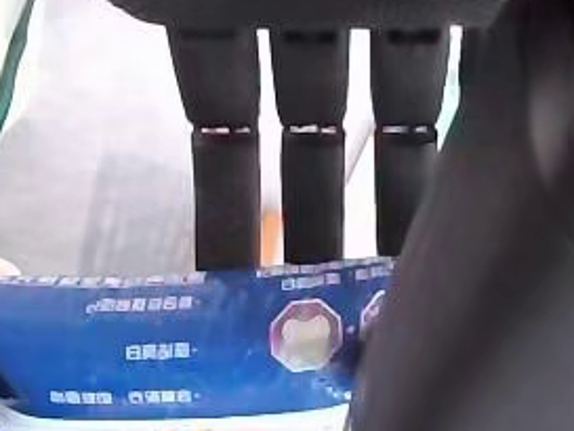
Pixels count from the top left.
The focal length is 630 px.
the point at (469, 381) depth (from camera): 6.2 centimetres.
the point at (427, 122) depth from viewpoint: 15.3 centimetres.
dist the point at (421, 135) to the point at (413, 80): 1.5 centimetres.
real distance the point at (568, 104) to the point at (427, 122): 10.6 centimetres.
farther from lens, the point at (413, 80) or the point at (568, 104): The point at (413, 80).
